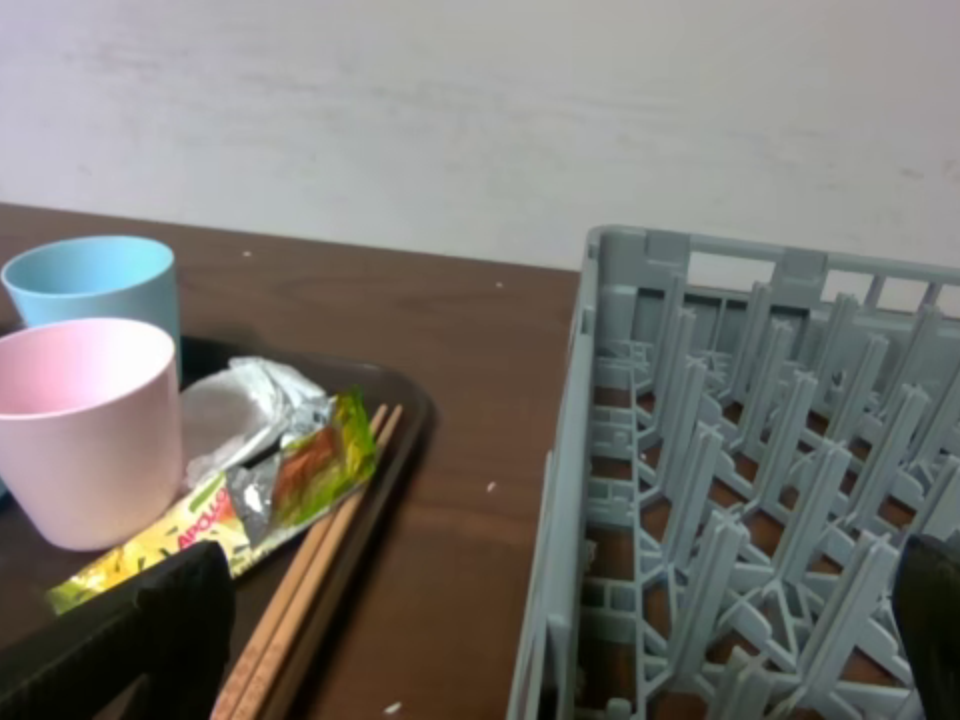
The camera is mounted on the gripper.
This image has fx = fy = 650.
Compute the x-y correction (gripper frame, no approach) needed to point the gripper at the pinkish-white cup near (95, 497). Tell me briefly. It's 19.3 centimetres left and 9.0 centimetres down.
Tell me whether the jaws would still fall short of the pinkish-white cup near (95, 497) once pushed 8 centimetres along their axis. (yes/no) Yes
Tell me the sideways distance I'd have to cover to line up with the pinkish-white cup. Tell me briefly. From here, 19.3 centimetres left.
